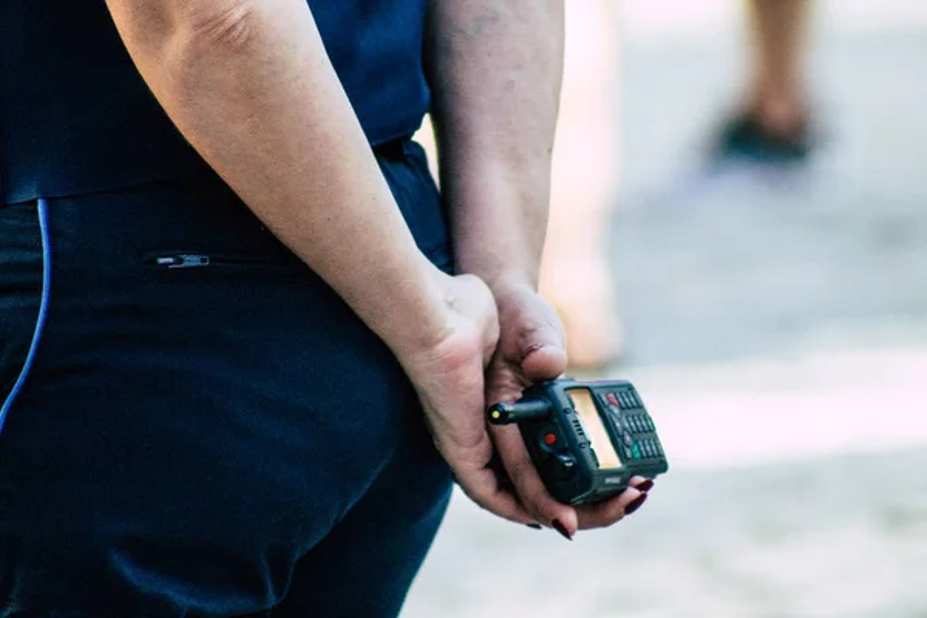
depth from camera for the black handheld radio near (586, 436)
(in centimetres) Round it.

Approximately 145 centimetres.

